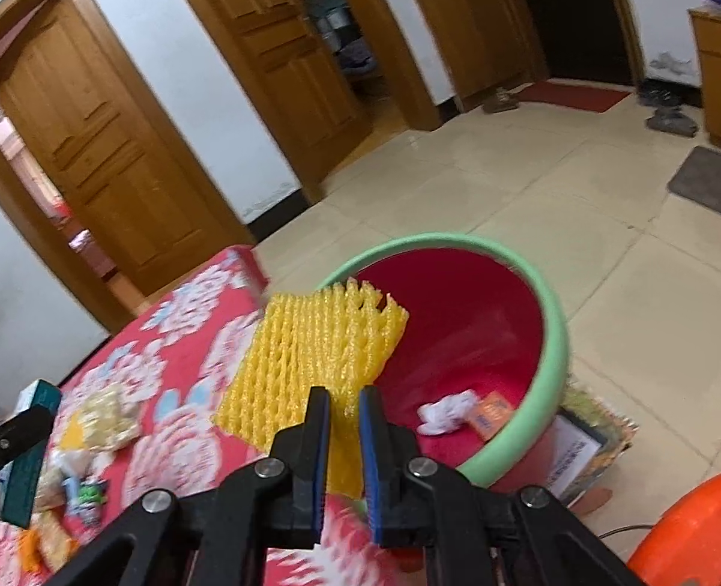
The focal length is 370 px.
What's the camera depth reading for the spot at (x=615, y=391) in m? Tell me briefly. -> The camera is 0.61 m from the spot at (x=615, y=391).
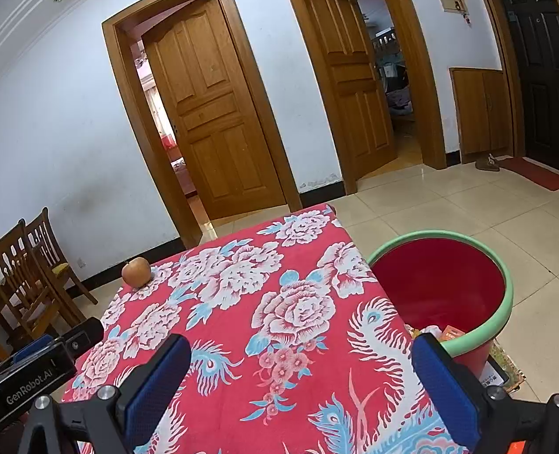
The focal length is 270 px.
What's the camera depth reading for the spot at (x=135, y=315) in m? Tell me briefly. -> The camera is 0.45 m from the spot at (x=135, y=315).
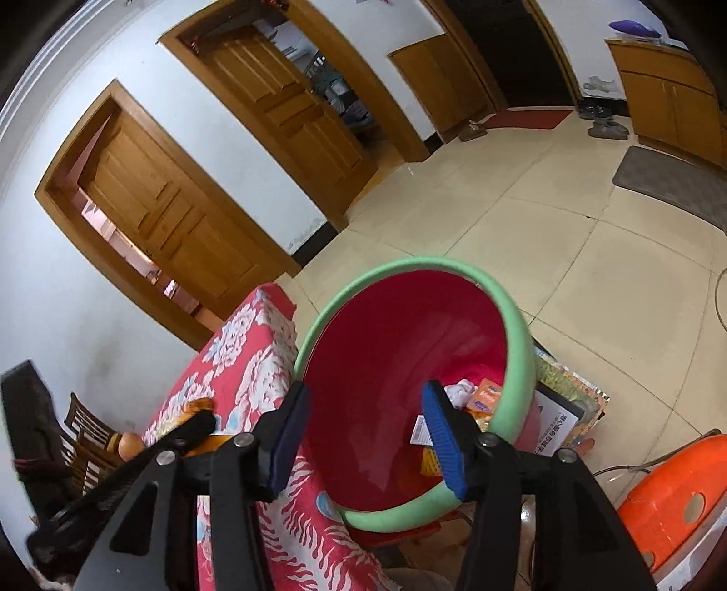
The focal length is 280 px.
What's the camera depth reading for the spot at (x=583, y=410) in m? Tell me briefly. -> The camera is 0.28 m from the spot at (x=583, y=410).
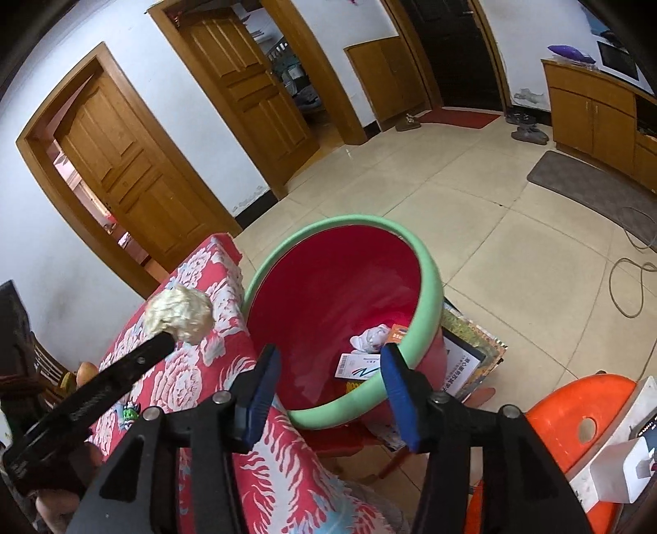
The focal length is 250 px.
What's the camera depth reading for the spot at (x=134, y=185) in m? Tell me briefly. -> The camera is 1.45 m from the spot at (x=134, y=185).
